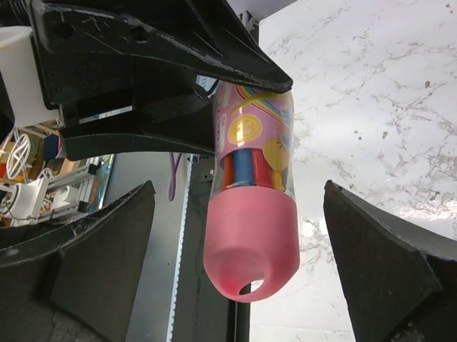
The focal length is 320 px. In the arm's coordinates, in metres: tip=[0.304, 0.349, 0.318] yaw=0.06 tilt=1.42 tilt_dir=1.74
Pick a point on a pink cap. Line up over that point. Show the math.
Pink cap: pixel (251, 232)
Spot straight below the gripper: (238, 191)
Gap right in the image ≈ 0.011 m
Gap up in the image ≈ -0.023 m
Image right, in the arm's axes = (cos(yaw), sin(yaw)) = (cos(0.06), sin(0.06)) = (0.998, 0.060)
Image up, in the arm's axes = (-sin(yaw), cos(yaw)) = (-0.060, 0.998)
Move = gap right × image right + gap up × image up = 0.011 × (0.998, 0.060) + (-0.023) × (-0.060, 0.998) = (0.012, -0.022) m
Goal = tip + move = (0.304, 0.349) + (0.012, -0.022) = (0.316, 0.327) m
Length of the move = √(0.012² + (-0.022)²) = 0.025 m
Already lined up (within 0.02 m)? 0.025 ≥ 0.02, so no
